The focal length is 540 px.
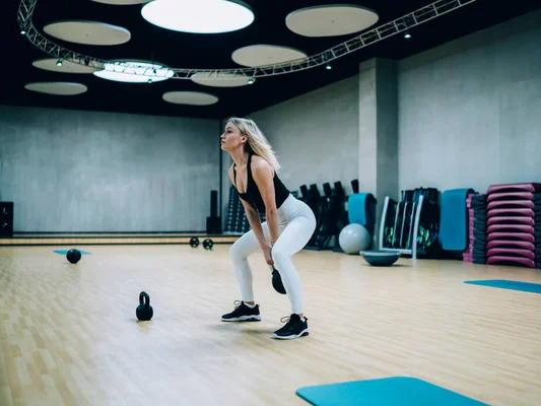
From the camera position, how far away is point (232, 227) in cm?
1479

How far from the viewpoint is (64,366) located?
2288 millimetres

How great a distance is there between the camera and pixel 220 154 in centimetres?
1550

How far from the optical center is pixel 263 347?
8.79ft

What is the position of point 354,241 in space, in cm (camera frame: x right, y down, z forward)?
(144, 65, 920)

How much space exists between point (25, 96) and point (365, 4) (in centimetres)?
895

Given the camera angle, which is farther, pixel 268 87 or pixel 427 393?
pixel 268 87

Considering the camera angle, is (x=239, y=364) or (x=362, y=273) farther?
(x=362, y=273)

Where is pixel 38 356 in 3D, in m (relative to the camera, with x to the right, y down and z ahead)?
(-1.06, 0.70, 2.45)

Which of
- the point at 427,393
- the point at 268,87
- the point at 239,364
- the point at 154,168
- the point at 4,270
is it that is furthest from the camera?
the point at 154,168

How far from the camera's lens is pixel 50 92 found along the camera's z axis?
1189cm

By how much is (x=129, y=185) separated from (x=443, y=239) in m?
9.09

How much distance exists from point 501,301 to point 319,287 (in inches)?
62.5

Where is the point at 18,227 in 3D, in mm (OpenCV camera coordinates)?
(-6309, 623, 13439)

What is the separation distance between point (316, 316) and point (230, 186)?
474 inches

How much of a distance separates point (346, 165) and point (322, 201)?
2.86 feet

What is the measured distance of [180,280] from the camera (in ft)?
18.1

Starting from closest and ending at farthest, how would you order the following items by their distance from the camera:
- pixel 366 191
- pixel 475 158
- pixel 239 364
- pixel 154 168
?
pixel 239 364
pixel 475 158
pixel 366 191
pixel 154 168

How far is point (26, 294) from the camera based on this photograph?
438 cm

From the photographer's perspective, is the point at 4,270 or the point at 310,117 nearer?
the point at 4,270

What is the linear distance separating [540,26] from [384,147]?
3180 millimetres

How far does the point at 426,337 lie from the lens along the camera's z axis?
291 cm

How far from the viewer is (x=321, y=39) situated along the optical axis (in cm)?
855
